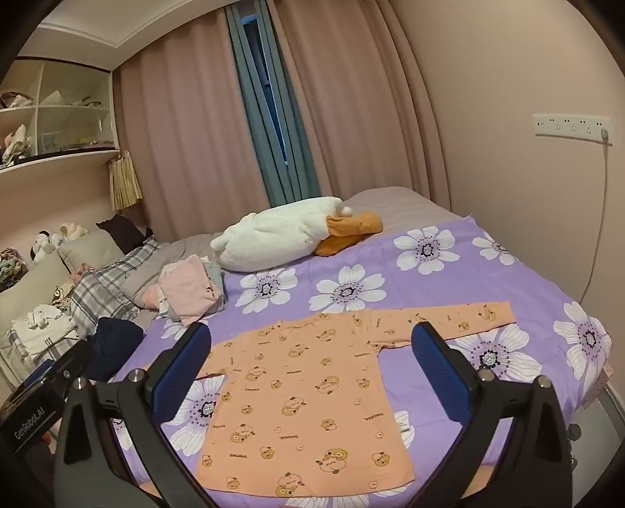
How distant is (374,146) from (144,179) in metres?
1.73

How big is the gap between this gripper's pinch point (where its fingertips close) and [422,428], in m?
0.33

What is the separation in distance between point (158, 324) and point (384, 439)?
2.974ft

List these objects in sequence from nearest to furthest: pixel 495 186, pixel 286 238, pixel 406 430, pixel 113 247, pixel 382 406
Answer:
pixel 406 430 < pixel 382 406 < pixel 286 238 < pixel 495 186 < pixel 113 247

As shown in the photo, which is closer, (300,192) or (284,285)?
(284,285)

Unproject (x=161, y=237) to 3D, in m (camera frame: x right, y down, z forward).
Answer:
(-1.216, -0.155, 1.649)

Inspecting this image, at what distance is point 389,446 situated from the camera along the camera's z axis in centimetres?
27.2

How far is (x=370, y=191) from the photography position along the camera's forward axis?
146.5 cm

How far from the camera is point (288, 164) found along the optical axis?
1.47m

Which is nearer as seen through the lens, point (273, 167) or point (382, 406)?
point (382, 406)

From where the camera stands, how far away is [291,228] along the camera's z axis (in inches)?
32.71

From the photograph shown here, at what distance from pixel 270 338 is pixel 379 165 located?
4.272ft

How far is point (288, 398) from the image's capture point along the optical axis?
0.41 m

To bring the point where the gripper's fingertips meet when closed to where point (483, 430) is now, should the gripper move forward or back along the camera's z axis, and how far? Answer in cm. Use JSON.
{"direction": "back", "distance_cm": 8.7}

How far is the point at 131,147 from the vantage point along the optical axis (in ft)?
4.50

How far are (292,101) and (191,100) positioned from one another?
2.468ft

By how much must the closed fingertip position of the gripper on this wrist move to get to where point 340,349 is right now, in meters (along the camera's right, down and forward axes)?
(0.058, 0.171, 0.378)

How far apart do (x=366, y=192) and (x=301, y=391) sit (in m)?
1.29

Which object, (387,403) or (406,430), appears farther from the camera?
(387,403)

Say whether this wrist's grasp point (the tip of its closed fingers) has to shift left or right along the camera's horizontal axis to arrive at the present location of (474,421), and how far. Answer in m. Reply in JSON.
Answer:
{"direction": "right", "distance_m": 0.047}

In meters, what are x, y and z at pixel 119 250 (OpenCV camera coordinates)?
(-1.287, -0.043, 1.210)

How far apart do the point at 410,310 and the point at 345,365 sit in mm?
220

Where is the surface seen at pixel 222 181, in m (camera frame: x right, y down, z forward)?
(-0.640, -0.526, 1.545)

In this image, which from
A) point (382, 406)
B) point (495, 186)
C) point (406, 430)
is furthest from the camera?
point (495, 186)

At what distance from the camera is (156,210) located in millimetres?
1586

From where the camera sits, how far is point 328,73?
1.24 metres

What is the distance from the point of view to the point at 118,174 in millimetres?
1339
